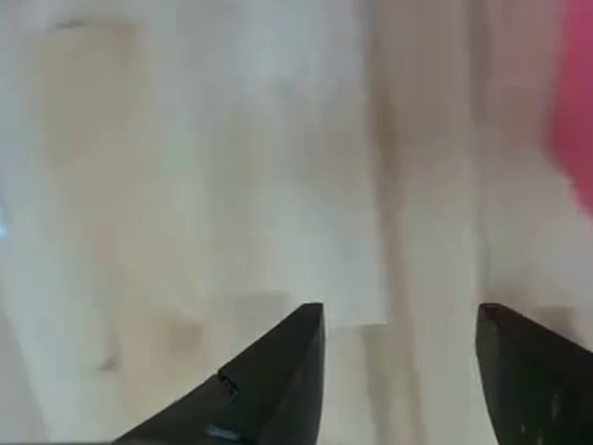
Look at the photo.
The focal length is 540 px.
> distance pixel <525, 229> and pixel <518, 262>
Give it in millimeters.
16mm
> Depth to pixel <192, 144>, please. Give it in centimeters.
Roughly 23.6cm from the viewpoint.
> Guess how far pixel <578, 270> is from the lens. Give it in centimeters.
Somewhere near 23.0cm.
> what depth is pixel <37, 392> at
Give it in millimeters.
Maybe 279mm.
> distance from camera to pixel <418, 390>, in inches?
Roughly 10.1in from the viewpoint.
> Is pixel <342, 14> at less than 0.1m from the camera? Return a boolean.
false
